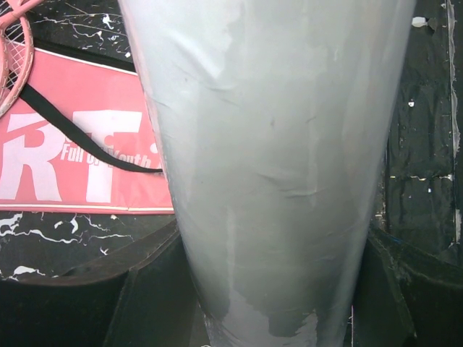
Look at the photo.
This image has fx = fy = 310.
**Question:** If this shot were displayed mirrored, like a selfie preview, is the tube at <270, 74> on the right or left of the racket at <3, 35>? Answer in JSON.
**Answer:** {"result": "left"}

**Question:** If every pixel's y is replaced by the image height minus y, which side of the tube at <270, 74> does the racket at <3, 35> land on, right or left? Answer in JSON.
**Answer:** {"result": "left"}

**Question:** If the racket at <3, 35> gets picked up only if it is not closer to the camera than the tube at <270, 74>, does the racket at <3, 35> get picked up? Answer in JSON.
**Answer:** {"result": "yes"}

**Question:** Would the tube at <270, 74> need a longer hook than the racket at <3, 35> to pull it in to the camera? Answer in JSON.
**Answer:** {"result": "no"}

